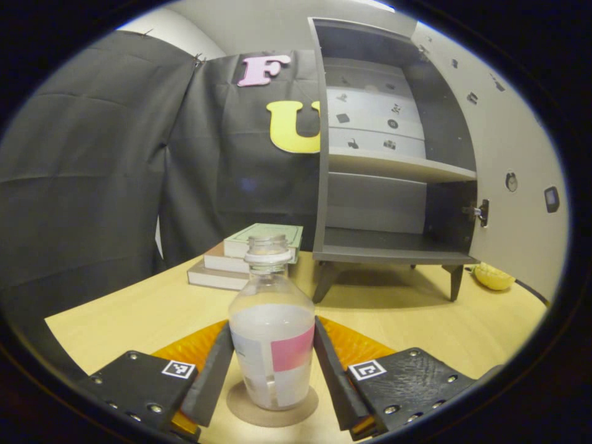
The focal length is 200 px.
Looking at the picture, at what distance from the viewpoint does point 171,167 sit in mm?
801

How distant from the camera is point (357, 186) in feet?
2.009

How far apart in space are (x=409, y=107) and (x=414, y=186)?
14.87 inches

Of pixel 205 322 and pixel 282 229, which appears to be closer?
pixel 205 322

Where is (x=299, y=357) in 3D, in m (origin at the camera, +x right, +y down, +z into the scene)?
(0.006, 0.106, 0.105)

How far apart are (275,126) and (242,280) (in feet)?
2.491

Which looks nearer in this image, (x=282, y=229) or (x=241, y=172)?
(x=282, y=229)

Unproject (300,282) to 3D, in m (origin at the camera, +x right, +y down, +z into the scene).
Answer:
(0.013, 0.184, 0.499)

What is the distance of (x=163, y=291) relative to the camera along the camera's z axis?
0.372m

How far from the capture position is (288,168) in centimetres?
82.0

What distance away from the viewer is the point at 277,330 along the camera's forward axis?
10.1cm

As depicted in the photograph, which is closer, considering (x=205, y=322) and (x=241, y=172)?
(x=205, y=322)

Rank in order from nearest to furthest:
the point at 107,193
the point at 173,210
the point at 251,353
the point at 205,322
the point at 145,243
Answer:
1. the point at 251,353
2. the point at 205,322
3. the point at 107,193
4. the point at 145,243
5. the point at 173,210

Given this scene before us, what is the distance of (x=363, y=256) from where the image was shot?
0.362 meters

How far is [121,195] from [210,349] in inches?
33.78

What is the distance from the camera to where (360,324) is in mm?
319

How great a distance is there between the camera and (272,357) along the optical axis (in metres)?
0.097

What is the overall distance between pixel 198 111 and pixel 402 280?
1222 mm

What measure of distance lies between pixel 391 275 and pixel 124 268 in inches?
41.42

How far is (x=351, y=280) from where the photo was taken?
523 mm

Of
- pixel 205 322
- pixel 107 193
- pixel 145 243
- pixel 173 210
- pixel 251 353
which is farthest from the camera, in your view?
pixel 173 210

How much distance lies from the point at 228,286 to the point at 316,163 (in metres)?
0.646

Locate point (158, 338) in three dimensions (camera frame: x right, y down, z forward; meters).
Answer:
(-0.226, 0.227, 0.212)
